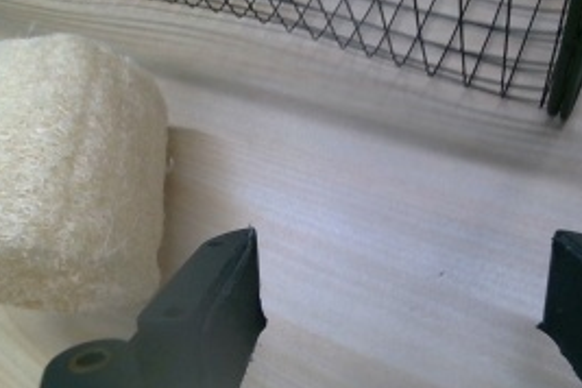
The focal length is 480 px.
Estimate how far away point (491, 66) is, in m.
0.166
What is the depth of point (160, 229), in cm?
15.6
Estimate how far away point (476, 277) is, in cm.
14.3
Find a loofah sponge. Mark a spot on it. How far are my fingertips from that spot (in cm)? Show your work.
Where the fingertips would meet: at (398, 258), depth ~ 11.2 cm
Loofah sponge: at (33, 201), depth ~ 11.9 cm
Forward = object depth - fingertip depth = 11.9 - 11.2 = 0.7 cm
Right of the fingertips ~ -9.2 cm
Down from the fingertips ~ -1.4 cm
Distance = sqrt(forward**2 + right**2 + down**2) = sqrt(0.7**2 + (-9.2)**2 + (-1.4)**2) = 9.3 cm
